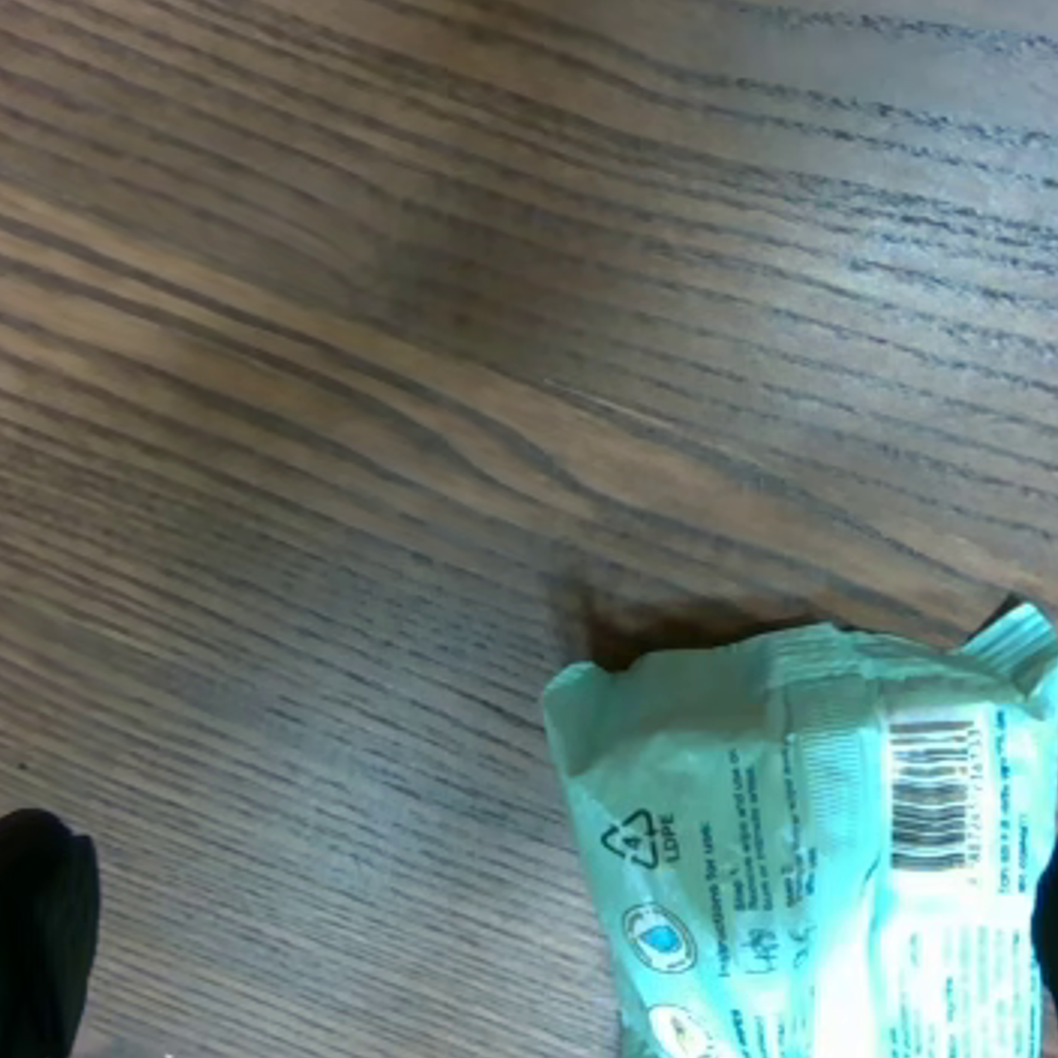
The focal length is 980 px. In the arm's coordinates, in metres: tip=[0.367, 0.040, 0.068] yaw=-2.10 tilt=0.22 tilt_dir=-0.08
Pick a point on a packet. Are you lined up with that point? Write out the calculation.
Packet: pixel (807, 767)
Spot straight below the gripper: (586, 608)
Offset right in the image ≈ 0.035 m
Offset up in the image ≈ -0.019 m
Image right, in the arm's axes = (cos(yaw), sin(yaw)) = (cos(-2.10), sin(-2.10)) = (-0.505, -0.863)
Image up, in the arm's axes = (-sin(yaw), cos(yaw)) = (0.863, -0.505)
Move = offset right × image right + offset up × image up = 0.035 × (-0.505, -0.863) + (-0.019) × (0.863, -0.505) = (-0.034, -0.021) m
New position = tip + move = (0.367, 0.040) + (-0.034, -0.021) = (0.333, 0.019) m
Distance to move = √((-0.034)² + (-0.021)²) = 0.040 m
Lined up (within 0.02 m)? 0.040 ≥ 0.02, so no
